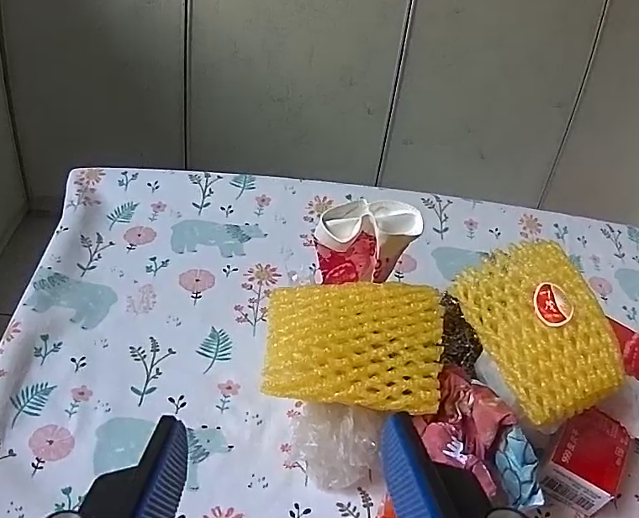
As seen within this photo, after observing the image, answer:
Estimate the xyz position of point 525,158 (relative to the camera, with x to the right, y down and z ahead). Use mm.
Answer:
(451, -225, 1060)

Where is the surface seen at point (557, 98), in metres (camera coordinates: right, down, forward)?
(0.495, -0.339, 0.967)

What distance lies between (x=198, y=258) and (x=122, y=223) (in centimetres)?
6.9

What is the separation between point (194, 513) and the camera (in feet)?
0.664

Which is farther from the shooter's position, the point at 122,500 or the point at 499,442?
the point at 499,442

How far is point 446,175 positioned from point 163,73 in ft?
2.010

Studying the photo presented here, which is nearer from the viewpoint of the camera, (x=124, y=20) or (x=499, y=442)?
(x=499, y=442)

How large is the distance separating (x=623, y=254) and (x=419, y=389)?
0.309 metres

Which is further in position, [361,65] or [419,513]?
[361,65]

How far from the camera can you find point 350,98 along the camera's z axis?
96.5 centimetres

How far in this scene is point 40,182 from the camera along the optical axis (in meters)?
1.021

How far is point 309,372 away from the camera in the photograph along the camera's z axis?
210 mm

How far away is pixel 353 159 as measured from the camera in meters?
1.048

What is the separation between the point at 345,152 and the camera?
103.8 centimetres

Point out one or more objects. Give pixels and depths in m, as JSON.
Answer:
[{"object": "crushed red-and-white paper cup", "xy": [365, 238], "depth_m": 0.249}, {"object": "crumpled pink foil wrapper", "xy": [470, 423], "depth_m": 0.205}, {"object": "floral-cloth counter", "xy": [90, 316], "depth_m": 0.281}, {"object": "barcode", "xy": [578, 490], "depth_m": 0.214}]

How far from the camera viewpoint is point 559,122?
1002 mm

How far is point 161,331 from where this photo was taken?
281mm

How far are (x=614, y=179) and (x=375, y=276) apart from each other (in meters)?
1.101
